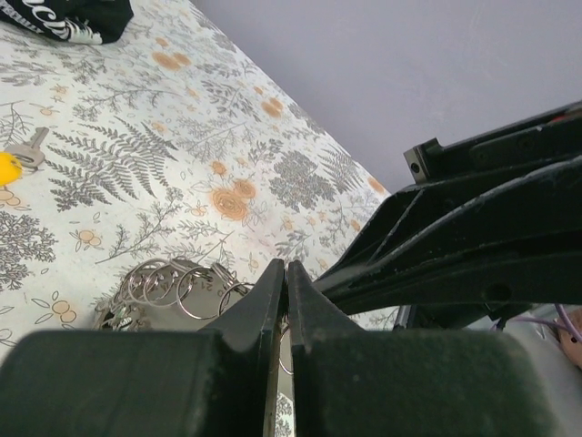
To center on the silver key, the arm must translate left.
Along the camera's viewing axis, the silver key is 28 centimeters out.
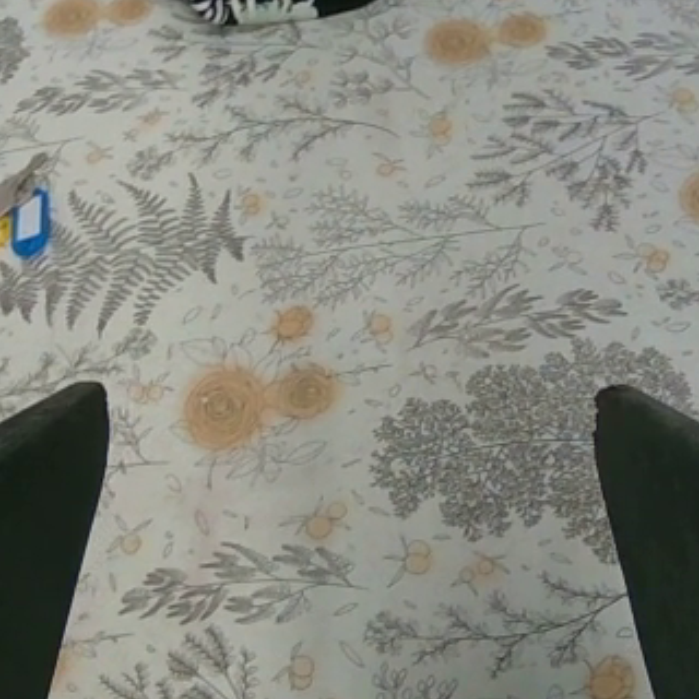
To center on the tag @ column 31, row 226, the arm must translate left.
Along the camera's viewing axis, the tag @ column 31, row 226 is 49 centimeters out.
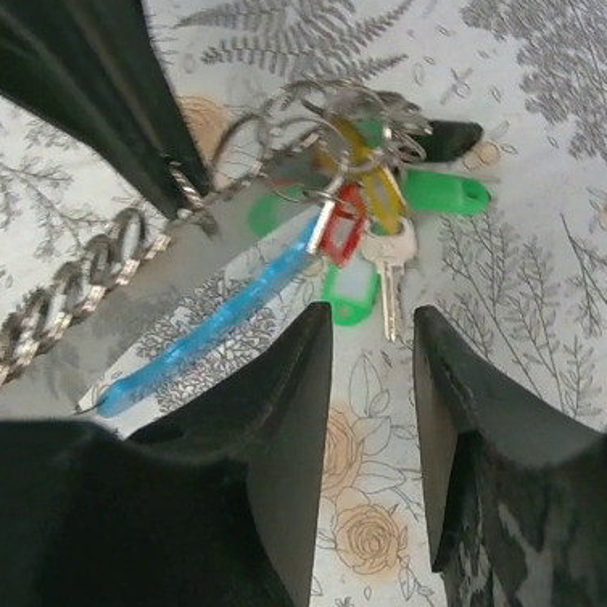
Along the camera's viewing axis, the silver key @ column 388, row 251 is 26 centimeters out.
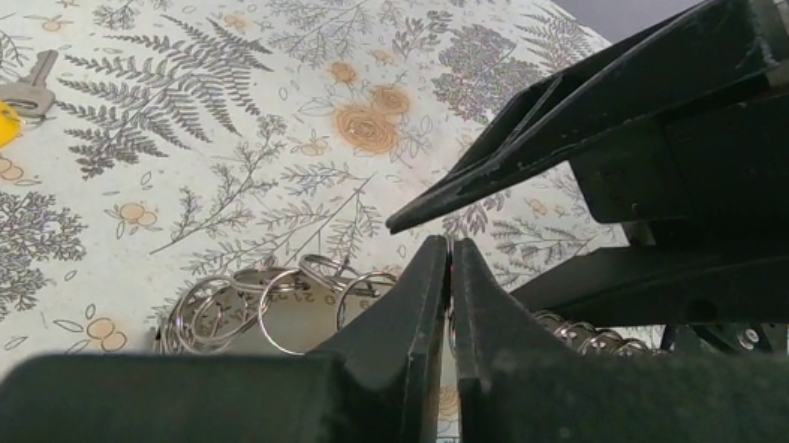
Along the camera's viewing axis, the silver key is 29 centimeters out.
